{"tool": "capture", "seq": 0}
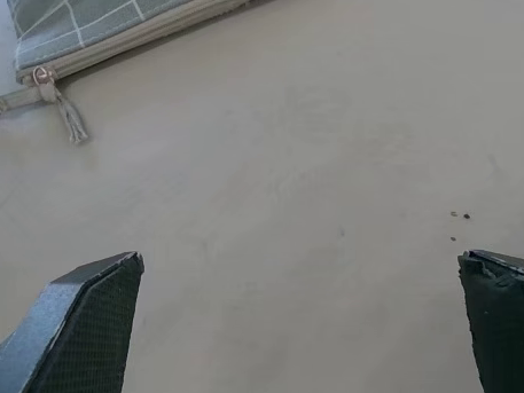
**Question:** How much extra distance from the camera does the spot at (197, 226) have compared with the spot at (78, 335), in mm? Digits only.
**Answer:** 137

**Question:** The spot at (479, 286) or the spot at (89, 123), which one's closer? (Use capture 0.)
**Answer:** spot at (479, 286)

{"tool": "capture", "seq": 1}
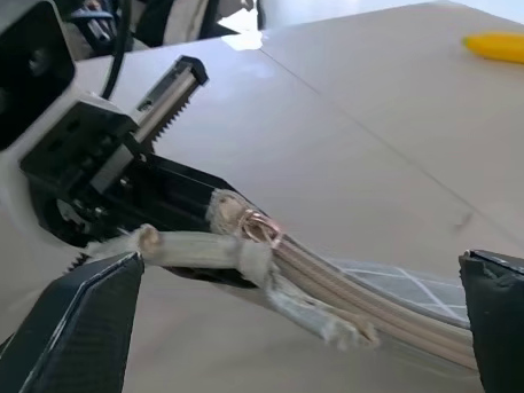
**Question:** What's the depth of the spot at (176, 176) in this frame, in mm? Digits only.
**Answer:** 161

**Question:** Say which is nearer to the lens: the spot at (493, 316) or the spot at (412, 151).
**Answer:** spot at (493, 316)

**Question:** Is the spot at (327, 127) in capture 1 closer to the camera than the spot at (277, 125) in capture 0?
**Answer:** Nope.

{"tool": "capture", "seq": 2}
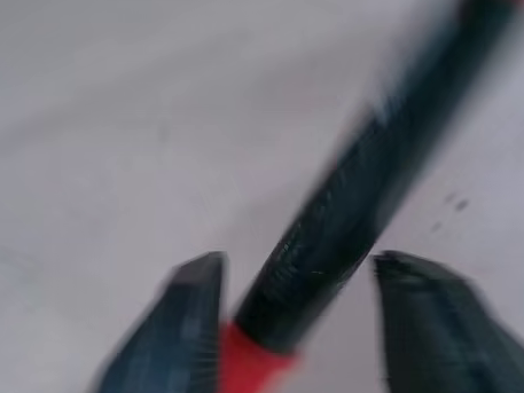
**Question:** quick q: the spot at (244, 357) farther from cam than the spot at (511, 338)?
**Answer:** Yep.

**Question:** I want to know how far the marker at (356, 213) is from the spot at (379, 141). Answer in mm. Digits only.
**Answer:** 15

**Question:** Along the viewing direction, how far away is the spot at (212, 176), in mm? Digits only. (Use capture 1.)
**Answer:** 161

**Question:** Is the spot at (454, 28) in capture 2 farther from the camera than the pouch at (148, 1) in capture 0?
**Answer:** Nope.

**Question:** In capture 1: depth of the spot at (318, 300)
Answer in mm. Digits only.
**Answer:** 131

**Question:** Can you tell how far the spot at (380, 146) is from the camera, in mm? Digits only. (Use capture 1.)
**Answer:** 417

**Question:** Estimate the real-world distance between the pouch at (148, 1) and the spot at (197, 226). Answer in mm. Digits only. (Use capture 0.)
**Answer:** 159

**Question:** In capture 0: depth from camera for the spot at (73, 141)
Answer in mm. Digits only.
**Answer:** 248

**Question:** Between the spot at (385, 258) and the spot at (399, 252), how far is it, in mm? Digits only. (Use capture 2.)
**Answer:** 10

